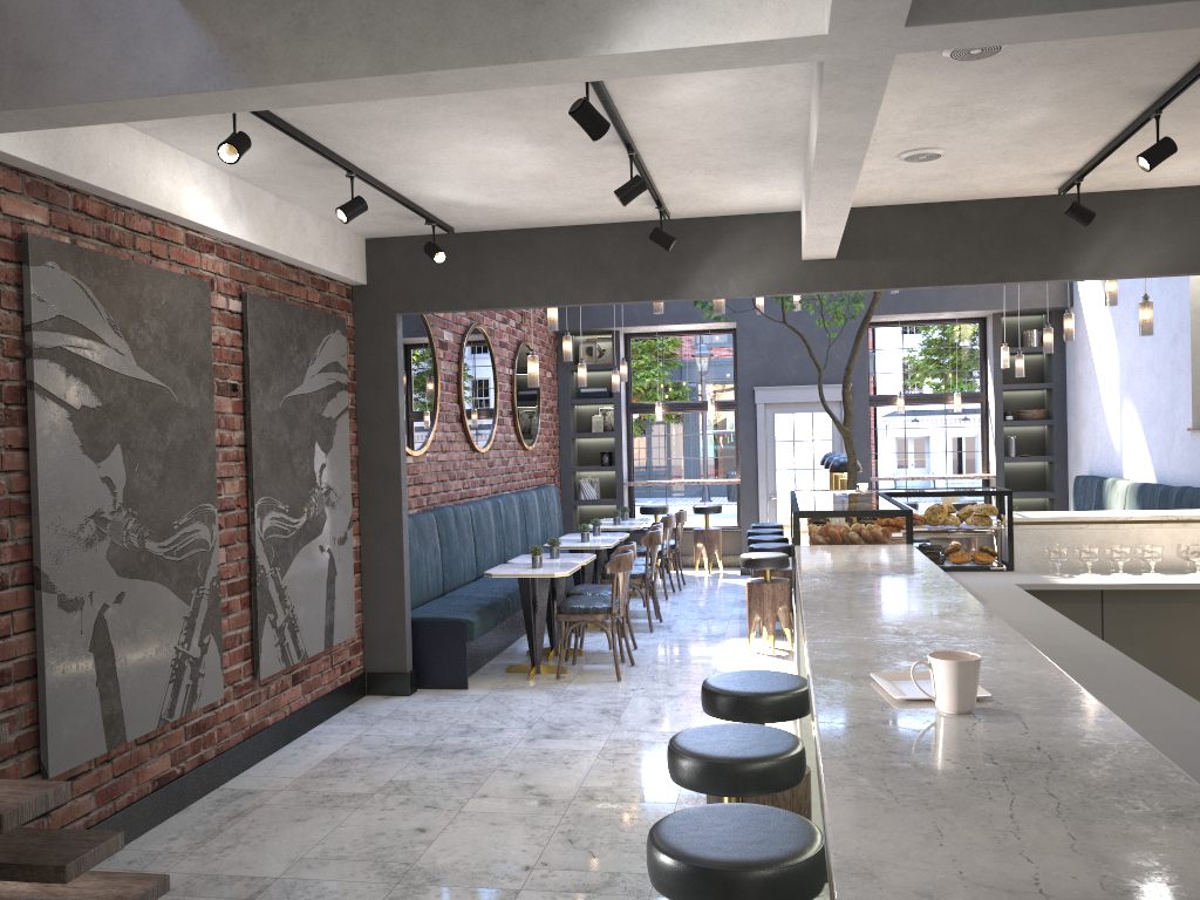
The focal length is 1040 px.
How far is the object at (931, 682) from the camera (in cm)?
190.2
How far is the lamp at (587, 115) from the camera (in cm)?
371.8
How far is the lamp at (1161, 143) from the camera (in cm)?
440.7
